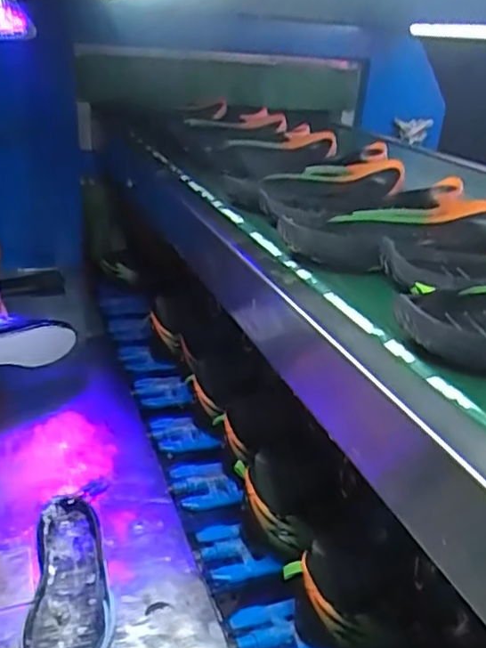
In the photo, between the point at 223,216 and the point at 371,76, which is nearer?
the point at 223,216

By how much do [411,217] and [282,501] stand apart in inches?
15.50

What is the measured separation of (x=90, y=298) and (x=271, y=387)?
2.878 feet

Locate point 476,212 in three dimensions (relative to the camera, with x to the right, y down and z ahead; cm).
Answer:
(27.5, -13.1, 73.4)

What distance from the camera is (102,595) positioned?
68.7cm

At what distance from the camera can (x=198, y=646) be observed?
2.182 ft

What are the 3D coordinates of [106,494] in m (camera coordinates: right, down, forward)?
(-0.196, 0.244, 0.877)

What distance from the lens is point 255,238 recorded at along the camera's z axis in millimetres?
749

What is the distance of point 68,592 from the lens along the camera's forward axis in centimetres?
70.2

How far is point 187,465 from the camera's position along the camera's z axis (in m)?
1.02

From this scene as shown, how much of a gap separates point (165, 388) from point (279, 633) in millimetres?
562

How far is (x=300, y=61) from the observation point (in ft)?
5.47

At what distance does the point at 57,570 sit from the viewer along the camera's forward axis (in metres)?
0.72

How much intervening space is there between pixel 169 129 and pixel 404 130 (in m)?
0.99

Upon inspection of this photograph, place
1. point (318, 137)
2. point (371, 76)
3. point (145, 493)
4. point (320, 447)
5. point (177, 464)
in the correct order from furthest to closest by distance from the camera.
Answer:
point (371, 76)
point (318, 137)
point (177, 464)
point (145, 493)
point (320, 447)

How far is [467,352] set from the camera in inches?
17.23

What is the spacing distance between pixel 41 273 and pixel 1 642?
107.7 cm

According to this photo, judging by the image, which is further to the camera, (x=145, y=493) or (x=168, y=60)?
(x=168, y=60)

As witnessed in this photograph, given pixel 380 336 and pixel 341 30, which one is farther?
pixel 341 30

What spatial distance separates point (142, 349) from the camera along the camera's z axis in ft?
4.47

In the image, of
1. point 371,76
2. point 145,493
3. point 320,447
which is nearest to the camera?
point 320,447

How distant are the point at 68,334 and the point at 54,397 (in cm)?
26.8

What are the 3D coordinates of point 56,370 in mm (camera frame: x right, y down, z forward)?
(-372, 93, 1225)
